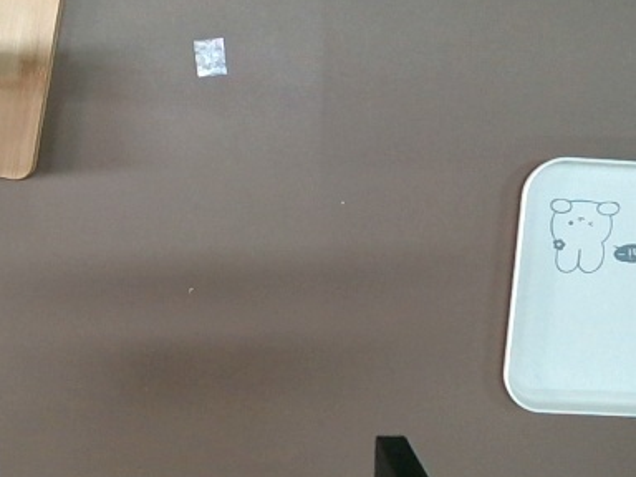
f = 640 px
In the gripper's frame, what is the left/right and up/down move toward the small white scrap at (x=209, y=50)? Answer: 0.7 centimetres to the left, 16.0 centimetres up.
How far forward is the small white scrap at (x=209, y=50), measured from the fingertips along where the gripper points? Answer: 37.1 centimetres.
